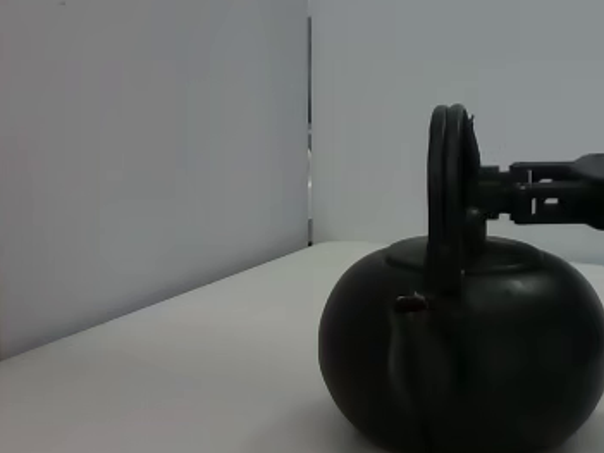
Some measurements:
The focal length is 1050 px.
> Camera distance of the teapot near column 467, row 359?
43.0cm, roughly.
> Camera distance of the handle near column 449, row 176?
44.1cm, roughly.
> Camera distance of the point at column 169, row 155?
75.8cm, roughly.
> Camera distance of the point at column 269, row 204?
89.0cm, roughly.
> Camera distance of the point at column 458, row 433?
43.8cm, roughly.
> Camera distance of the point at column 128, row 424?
51.6cm, roughly.
